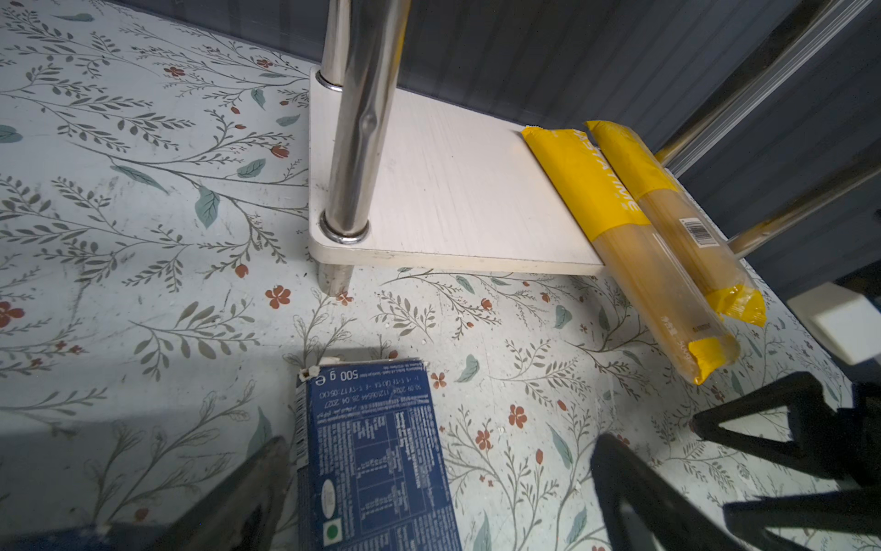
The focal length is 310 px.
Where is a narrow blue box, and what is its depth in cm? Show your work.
Pixel: (377, 473)
Endpoints: (309, 458), (442, 455)
Size in the image = sqrt((442 - 309)^2 + (458 - 455)^2) = 133 px
Physical size: about 7.0 cm
Distance = focal length * physical size / size in the image = 310 * 7.0 / 133 = 16.3 cm
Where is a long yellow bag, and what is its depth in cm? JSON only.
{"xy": [695, 341], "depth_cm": 22.5}
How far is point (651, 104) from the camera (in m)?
0.632
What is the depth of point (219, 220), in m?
0.233
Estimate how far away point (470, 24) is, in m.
0.450
